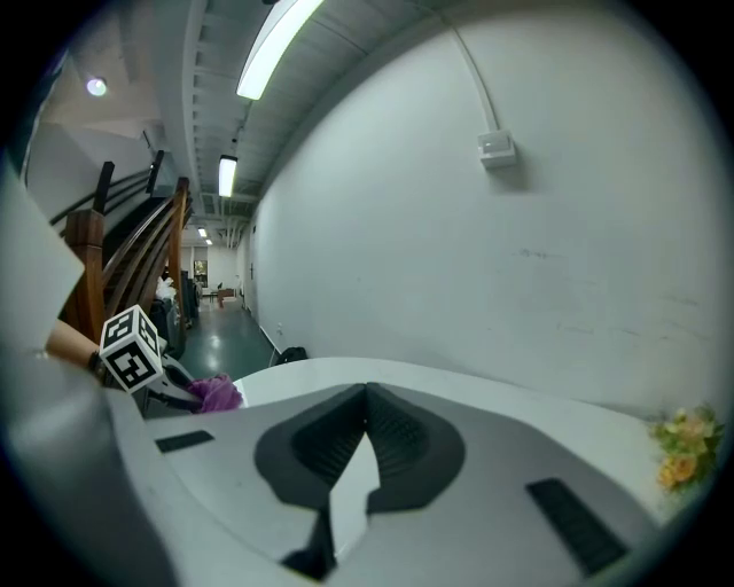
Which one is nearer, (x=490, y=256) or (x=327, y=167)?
(x=490, y=256)

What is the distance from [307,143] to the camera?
1108 mm

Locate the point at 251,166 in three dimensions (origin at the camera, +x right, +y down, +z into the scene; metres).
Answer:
(-1.779, -1.979, 1.974)

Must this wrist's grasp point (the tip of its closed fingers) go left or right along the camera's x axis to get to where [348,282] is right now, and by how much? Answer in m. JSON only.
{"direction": "left", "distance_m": 0.086}

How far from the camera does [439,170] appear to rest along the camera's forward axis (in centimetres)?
43.4

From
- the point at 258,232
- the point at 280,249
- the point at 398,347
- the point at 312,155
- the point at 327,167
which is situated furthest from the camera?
the point at 258,232

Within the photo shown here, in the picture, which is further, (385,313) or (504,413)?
(385,313)

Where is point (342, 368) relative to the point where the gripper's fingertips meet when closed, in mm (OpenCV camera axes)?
(-63, 140, 333)

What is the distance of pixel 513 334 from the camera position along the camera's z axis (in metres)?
0.34

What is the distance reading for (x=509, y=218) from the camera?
325mm

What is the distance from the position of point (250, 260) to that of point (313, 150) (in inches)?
118.04

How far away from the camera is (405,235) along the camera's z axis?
0.55 m

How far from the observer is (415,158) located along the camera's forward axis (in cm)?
48.4

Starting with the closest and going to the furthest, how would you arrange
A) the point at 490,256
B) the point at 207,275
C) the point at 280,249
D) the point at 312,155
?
1. the point at 490,256
2. the point at 312,155
3. the point at 280,249
4. the point at 207,275

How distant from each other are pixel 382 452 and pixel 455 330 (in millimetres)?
435

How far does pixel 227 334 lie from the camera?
2387 millimetres

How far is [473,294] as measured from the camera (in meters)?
0.41

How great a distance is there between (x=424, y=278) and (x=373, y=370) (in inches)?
12.04

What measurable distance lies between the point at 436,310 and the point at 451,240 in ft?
0.67

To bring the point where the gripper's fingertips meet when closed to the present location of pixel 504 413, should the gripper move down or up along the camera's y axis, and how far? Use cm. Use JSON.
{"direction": "down", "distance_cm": 17.7}

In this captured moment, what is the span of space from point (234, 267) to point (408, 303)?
18.581 ft

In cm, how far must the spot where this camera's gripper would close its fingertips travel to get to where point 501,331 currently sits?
41.7

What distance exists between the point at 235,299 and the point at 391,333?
5.55 metres

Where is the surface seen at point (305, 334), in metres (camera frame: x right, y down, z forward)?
(-0.444, 0.267, 1.170)

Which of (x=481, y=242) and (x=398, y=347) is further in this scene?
(x=398, y=347)

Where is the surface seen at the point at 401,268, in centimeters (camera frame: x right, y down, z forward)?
(11.1, -9.2, 56.4)

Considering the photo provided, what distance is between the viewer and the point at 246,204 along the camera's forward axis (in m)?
3.05
